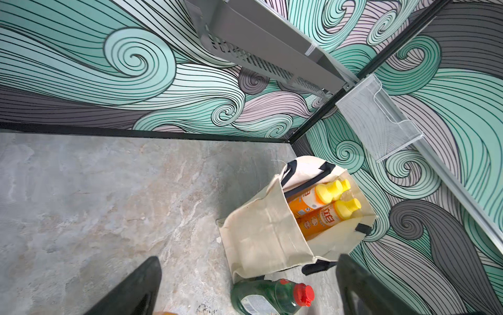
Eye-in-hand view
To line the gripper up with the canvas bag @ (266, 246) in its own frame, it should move 3.6 cm to the right and 20.9 cm down.
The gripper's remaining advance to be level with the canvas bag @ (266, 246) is 17.6 cm.
